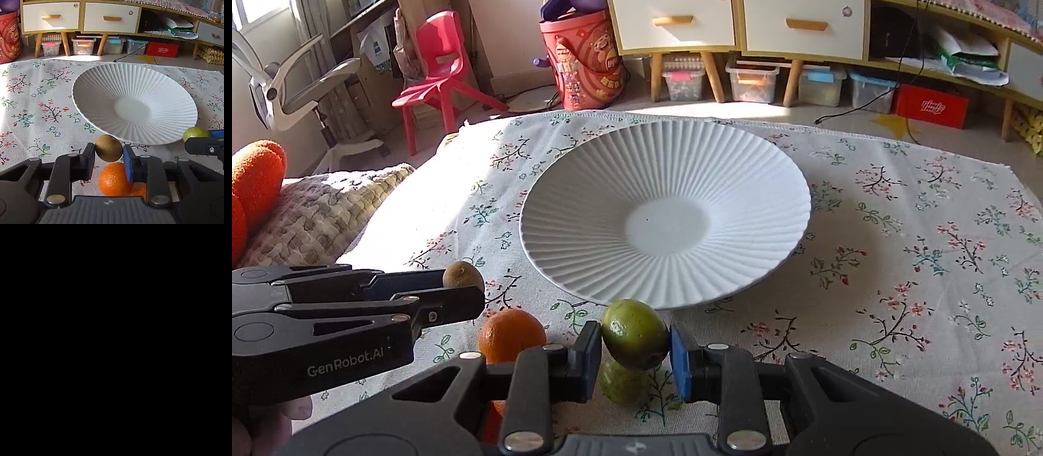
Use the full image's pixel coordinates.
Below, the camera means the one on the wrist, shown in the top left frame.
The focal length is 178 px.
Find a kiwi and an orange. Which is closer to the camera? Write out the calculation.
Kiwi: at (109, 148), depth ≈ 13.7 cm
Orange: at (113, 178), depth ≈ 17.1 cm
Depths: 13.7 < 17.1
Answer: kiwi
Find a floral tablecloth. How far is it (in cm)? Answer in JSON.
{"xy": [18, 111], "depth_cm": 27.2}
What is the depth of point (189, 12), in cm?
113.5
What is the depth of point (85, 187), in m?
0.192
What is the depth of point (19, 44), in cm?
109.6
